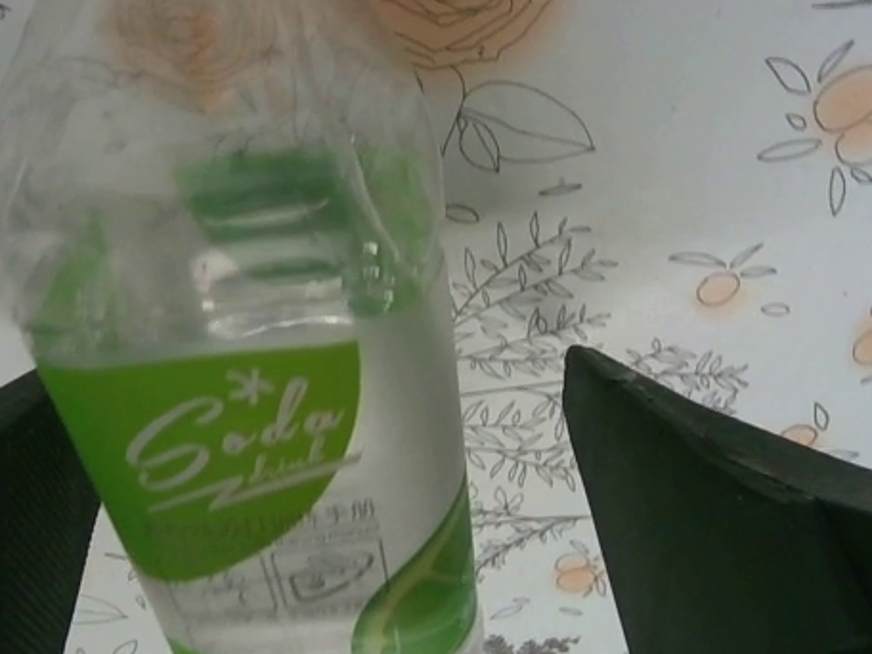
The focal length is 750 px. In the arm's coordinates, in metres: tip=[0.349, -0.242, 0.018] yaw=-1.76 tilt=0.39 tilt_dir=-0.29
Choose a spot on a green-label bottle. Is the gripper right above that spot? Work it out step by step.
Green-label bottle: at (245, 377)
Going straight down, the gripper lands at: (339, 357)
Gap right in the picture ≈ -0.012 m
Gap up in the picture ≈ 0.033 m (as if seen from straight overhead; perspective puts the point's pixel below the landing spot)
Picture right, in the arm's axes = (cos(yaw), sin(yaw)) = (cos(-1.76), sin(-1.76)) = (-0.188, -0.982)
Picture up, in the arm's axes = (-sin(yaw), cos(yaw)) = (0.982, -0.188)
Move = gap right · picture right + gap up · picture up = -0.012 · (-0.188, -0.982) + 0.033 · (0.982, -0.188) = (0.035, 0.006) m
New position = tip + move = (0.349, -0.242) + (0.035, 0.006) = (0.384, -0.236) m
Distance to move = √(0.035² + 0.006²) = 0.036 m
Lined up (within 0.02 m)? 0.036 ≥ 0.02, so no
